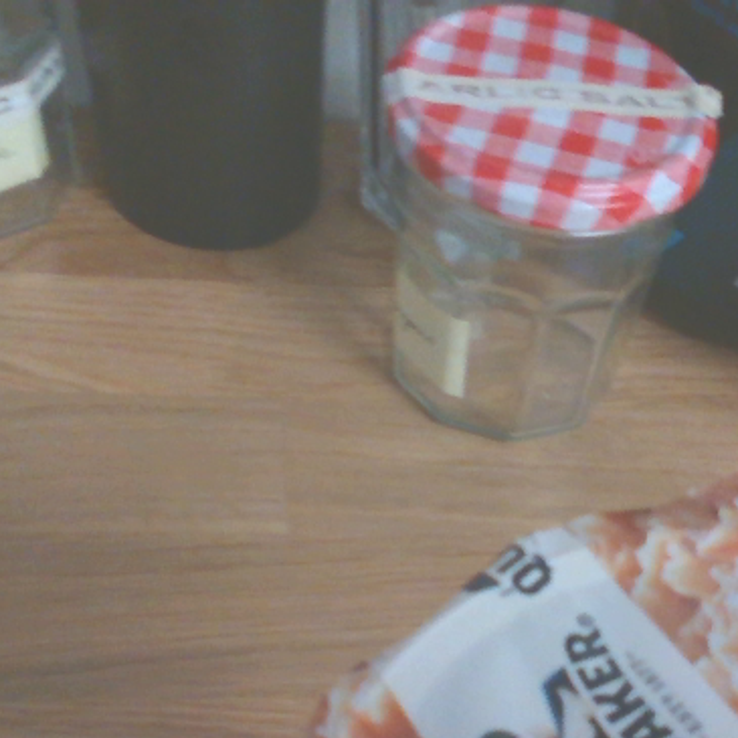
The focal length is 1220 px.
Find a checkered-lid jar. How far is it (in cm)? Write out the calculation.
Location: (544, 116)
Edge pixels: (390, 65), (707, 170)
Span in the image = √((707 − 390)² + (170 − 65)²) = 334 px
Physical span ≈ 8.3 cm
Depth = focal length × physical span / span in the image = 1220 × 8.3 / 334 = 30.3 cm
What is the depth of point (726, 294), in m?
0.393
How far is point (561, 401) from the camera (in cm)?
35.8
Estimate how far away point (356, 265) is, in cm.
41.0
